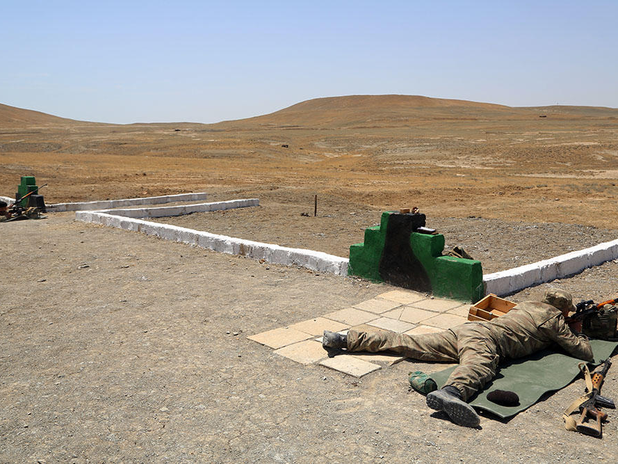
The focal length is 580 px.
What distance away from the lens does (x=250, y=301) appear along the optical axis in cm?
662

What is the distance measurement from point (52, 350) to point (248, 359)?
5.83ft

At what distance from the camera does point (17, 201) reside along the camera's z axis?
1376cm

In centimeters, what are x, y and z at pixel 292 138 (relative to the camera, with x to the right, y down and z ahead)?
(-141, -791, 4864)

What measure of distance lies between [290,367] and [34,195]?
1166 centimetres

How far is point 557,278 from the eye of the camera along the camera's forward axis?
25.4ft

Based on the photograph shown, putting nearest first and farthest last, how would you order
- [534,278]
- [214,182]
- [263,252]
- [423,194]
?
[534,278] < [263,252] < [423,194] < [214,182]

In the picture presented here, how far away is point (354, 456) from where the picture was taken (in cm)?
342

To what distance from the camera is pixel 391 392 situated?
4.30m

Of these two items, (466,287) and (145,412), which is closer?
(145,412)

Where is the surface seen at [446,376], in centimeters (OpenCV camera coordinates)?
(106, 111, 446)

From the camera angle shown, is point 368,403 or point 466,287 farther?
point 466,287

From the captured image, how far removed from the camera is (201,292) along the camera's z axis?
6985 mm

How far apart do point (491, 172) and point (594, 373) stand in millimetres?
23082

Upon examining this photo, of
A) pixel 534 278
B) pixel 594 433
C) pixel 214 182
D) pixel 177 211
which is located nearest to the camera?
pixel 594 433

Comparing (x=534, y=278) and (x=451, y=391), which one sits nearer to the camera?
(x=451, y=391)

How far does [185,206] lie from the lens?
46.5 feet

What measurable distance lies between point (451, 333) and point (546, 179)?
19.6 metres

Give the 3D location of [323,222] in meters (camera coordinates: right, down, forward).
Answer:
(0.32, -0.20, 12.57)

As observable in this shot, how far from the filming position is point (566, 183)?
21065mm

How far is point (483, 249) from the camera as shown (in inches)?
380

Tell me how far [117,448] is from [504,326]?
3136 mm

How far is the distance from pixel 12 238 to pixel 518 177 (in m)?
19.7
